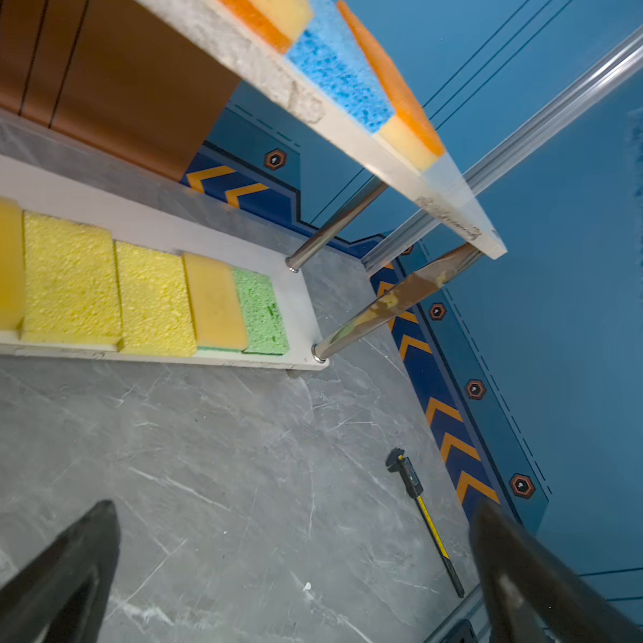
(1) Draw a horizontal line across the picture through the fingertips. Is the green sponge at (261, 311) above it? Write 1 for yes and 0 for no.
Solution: 1.
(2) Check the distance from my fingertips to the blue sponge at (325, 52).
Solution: 0.189 metres.
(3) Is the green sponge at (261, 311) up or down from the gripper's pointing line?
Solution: Down.
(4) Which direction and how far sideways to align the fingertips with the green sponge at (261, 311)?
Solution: 0.041 metres left.
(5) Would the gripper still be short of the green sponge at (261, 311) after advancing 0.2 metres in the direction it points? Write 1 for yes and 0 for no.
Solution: 1
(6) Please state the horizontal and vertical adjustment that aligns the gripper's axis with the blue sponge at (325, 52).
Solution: 0.017 metres right and 0.117 metres up.
